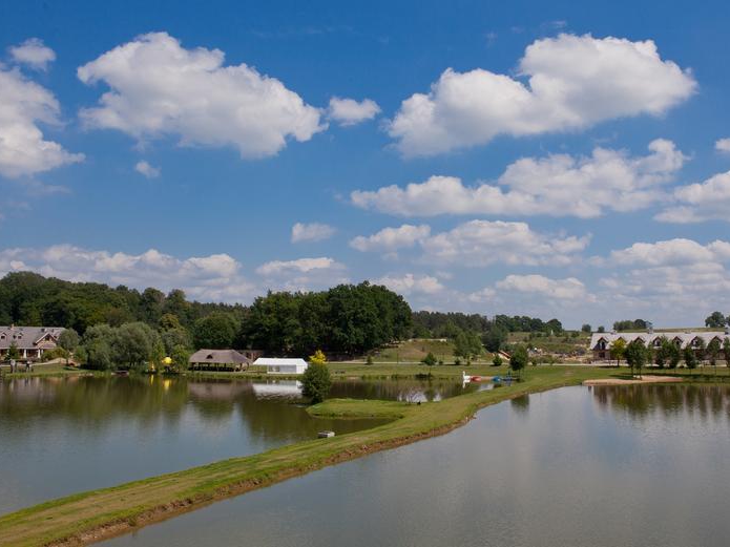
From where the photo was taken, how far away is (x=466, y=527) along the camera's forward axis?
21.1 metres

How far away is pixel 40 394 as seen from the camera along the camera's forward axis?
63216mm

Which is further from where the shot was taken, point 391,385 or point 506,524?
point 391,385

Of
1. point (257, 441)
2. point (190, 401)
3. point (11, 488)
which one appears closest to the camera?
point (11, 488)

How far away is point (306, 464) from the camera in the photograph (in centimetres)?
3053

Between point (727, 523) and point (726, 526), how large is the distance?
356 millimetres

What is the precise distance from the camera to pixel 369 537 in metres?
20.6

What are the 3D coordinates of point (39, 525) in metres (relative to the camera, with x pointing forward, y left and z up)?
(21.63, 9.76, -7.63)

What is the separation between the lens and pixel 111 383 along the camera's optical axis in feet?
249

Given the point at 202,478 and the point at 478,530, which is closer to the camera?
the point at 478,530

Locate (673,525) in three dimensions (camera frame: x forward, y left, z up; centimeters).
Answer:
(2069, -975, -799)

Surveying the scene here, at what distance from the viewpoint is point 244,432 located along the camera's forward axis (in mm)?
41062

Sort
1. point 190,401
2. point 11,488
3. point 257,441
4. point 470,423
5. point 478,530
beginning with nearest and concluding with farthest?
point 478,530
point 11,488
point 257,441
point 470,423
point 190,401

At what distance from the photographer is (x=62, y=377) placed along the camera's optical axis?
83.6 meters

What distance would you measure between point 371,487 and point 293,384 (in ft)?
168

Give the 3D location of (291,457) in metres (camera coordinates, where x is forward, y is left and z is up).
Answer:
(31.53, 3.30, -8.40)

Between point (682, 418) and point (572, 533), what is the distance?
29106 mm

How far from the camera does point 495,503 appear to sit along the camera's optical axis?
2371cm

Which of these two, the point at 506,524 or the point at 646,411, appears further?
the point at 646,411

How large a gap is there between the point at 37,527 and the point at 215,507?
18.5 ft

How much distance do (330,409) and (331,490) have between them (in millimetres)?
22042

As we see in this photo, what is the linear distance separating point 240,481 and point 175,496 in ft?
9.74

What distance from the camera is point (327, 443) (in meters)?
34.9
